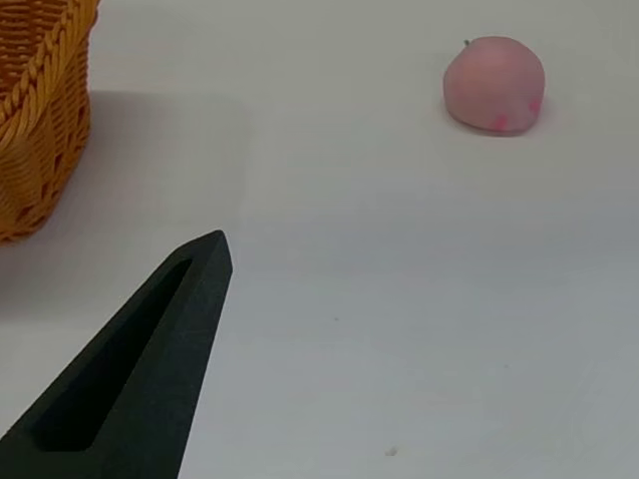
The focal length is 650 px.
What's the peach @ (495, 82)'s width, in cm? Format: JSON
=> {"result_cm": 6}
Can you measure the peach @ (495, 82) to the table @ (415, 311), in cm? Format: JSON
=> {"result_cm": 16}
